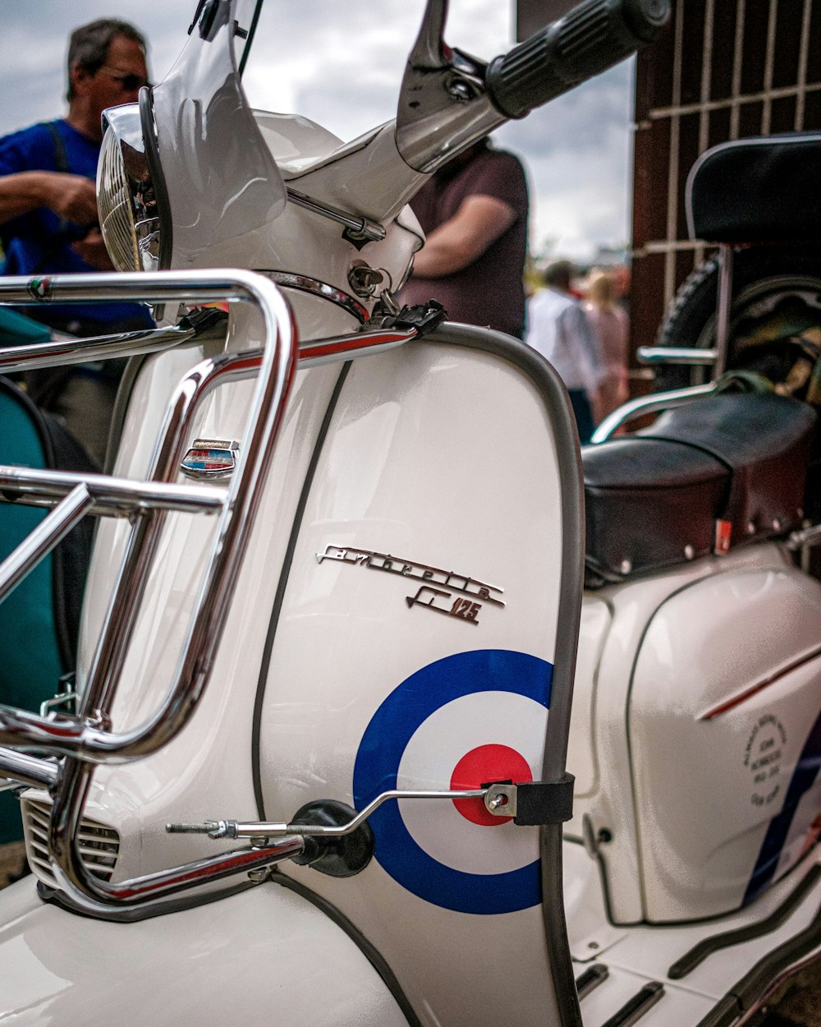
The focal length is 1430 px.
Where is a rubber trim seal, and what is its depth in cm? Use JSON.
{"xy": [282, 595], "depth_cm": 114.3}
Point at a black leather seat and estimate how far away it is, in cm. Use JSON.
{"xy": [694, 483], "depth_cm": 148.5}
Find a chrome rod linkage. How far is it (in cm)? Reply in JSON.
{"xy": [273, 828], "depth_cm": 103.5}
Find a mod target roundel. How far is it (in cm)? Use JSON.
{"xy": [458, 754], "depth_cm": 111.0}
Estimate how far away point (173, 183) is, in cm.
109.5
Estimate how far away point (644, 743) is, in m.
1.413
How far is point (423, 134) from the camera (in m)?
1.099
